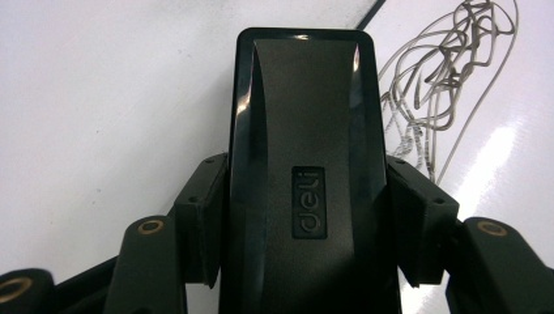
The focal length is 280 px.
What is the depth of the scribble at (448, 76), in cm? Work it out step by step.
Real span ≈ 4.3 cm
Edges: (400, 49), (484, 96)
Apparent span = √((484 − 400)² + (96 − 49)²) = 96 px
Depth = focal length × real span ÷ apparent span = 280 × 4.3 ÷ 96 = 12.5 cm
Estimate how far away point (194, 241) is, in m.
0.066
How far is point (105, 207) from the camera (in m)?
0.127
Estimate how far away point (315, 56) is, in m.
0.089
